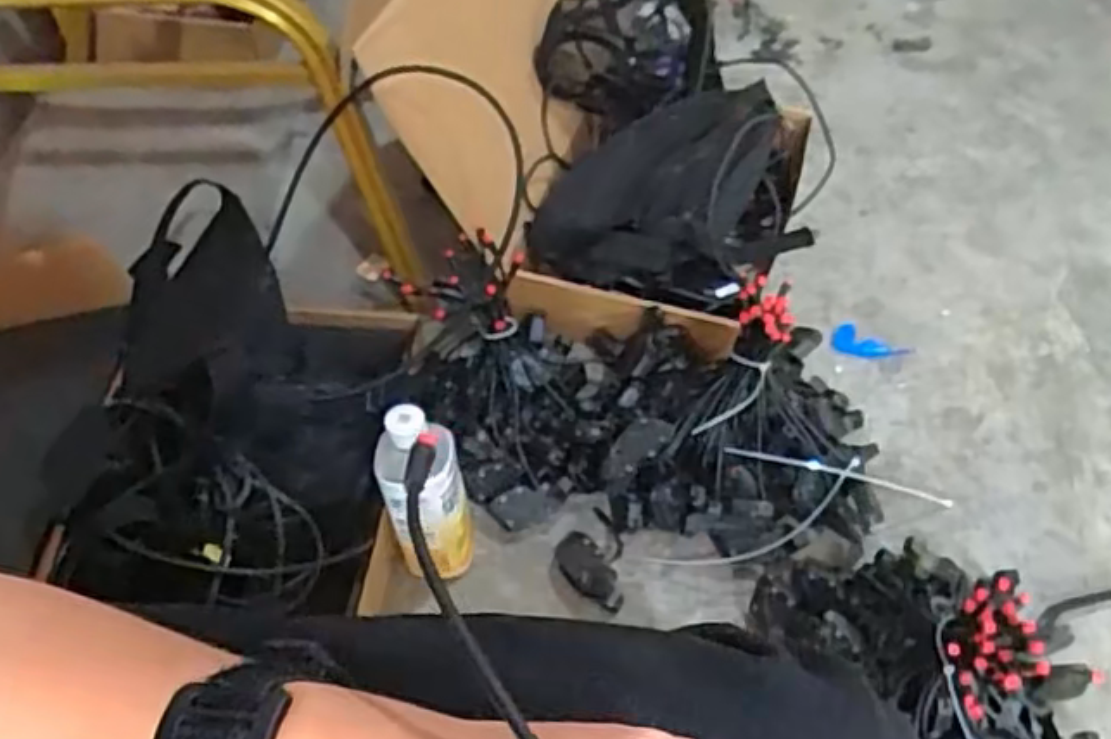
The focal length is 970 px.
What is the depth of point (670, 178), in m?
0.923
